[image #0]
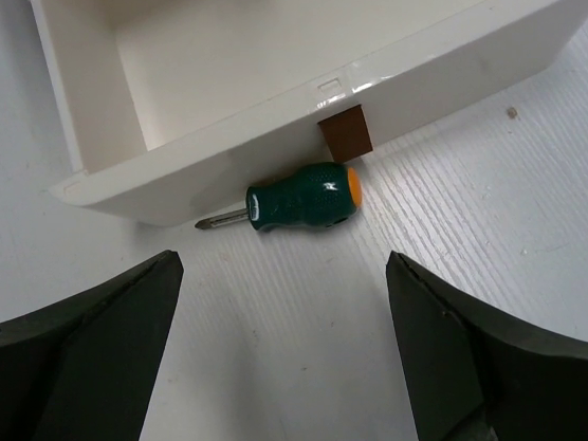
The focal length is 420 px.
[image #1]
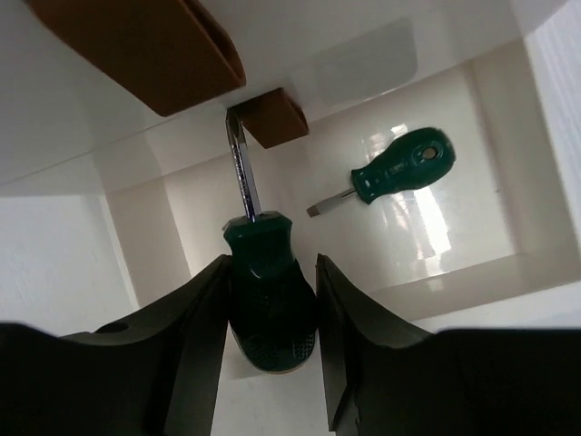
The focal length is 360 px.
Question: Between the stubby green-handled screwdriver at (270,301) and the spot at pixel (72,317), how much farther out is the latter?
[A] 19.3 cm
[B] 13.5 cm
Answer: [A] 19.3 cm

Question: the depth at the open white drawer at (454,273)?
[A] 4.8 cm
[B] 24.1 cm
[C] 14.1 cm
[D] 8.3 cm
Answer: [B] 24.1 cm

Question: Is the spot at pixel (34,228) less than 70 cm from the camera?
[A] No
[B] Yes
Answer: [B] Yes

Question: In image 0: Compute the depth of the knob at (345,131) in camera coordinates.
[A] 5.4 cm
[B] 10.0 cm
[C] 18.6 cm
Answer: [C] 18.6 cm

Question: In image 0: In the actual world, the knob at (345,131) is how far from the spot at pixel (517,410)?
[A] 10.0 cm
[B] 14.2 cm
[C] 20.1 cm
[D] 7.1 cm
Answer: [B] 14.2 cm

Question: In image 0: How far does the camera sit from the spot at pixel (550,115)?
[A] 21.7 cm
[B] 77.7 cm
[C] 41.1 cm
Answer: [A] 21.7 cm

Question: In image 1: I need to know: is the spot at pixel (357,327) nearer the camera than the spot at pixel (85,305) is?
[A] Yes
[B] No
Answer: [A] Yes

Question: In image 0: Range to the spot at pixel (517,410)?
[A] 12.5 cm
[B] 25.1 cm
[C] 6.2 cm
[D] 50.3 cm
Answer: [C] 6.2 cm

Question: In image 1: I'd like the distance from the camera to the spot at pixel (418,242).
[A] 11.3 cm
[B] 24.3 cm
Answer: [B] 24.3 cm

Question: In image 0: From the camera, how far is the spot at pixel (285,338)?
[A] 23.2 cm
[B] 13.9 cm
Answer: [A] 23.2 cm

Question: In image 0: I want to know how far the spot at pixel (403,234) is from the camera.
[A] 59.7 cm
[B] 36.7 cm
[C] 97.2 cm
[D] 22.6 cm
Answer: [D] 22.6 cm

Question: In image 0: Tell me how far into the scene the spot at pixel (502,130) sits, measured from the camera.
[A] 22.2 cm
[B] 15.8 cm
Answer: [A] 22.2 cm

